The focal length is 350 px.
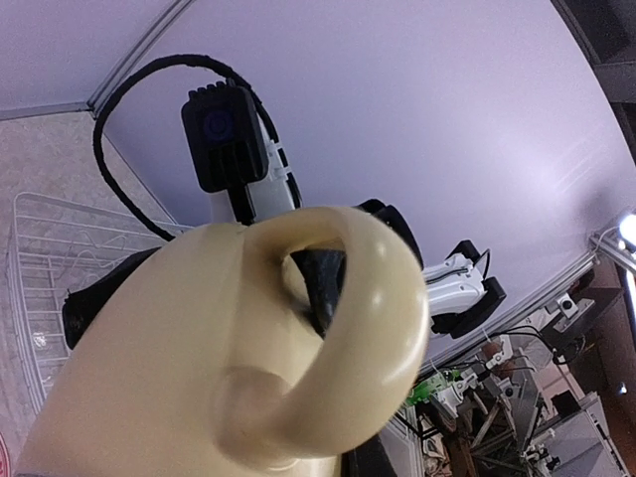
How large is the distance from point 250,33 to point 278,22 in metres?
0.060

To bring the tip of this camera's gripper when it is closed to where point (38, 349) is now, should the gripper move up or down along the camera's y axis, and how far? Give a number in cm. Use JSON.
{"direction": "down", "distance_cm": 7.7}

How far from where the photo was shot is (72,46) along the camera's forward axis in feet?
1.489

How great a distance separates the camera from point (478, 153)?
0.645m

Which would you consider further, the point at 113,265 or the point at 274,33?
the point at 274,33

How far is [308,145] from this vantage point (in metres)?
0.677

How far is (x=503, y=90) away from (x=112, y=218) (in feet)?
2.545

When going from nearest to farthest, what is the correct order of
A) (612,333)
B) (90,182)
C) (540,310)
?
(90,182), (540,310), (612,333)

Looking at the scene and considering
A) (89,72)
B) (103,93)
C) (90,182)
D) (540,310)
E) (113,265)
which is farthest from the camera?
(540,310)

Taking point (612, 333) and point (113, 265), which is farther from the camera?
point (612, 333)

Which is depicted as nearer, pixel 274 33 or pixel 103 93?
pixel 274 33

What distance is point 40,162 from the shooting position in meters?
0.444

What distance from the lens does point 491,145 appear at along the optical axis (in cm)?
63.5

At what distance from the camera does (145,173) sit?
738mm

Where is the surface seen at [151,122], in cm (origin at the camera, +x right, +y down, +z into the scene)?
(-37.6, -26.1, 69.8)

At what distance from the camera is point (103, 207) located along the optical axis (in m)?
0.532

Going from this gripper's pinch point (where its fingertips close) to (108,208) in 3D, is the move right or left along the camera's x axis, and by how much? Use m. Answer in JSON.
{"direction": "left", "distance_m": 0.372}

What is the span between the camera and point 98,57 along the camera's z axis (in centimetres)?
55.0

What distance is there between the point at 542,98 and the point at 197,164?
2.366 ft

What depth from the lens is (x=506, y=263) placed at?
712 millimetres

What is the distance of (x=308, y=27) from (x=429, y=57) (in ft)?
0.792

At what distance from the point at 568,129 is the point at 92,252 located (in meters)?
0.929

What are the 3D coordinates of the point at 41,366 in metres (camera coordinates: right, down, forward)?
(-0.317, 0.145, 0.294)

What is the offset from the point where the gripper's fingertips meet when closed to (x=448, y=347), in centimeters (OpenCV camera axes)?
(32.2, 21.9, 71.5)

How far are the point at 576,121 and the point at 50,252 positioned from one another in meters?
0.992

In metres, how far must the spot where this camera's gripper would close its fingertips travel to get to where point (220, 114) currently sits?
0.132

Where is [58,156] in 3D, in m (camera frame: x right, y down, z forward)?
(-0.459, -0.145, 0.487)
